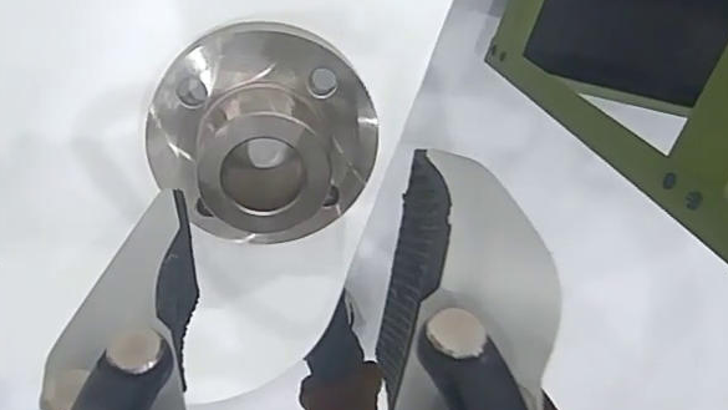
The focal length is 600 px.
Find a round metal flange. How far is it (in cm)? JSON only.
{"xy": [260, 120], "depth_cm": 13.6}
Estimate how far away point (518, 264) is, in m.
0.10
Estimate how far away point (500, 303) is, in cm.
9.5
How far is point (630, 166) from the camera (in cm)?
41.8
